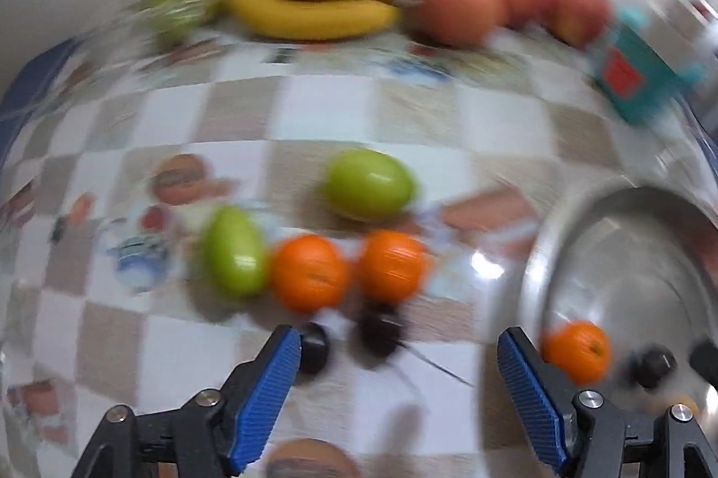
will need to grip the green fruit at pixel column 369, row 185, how wide is it roughly 5 cm
From where the camera stands, is the green fruit at pixel column 369, row 185 or the steel bowl closer? the green fruit
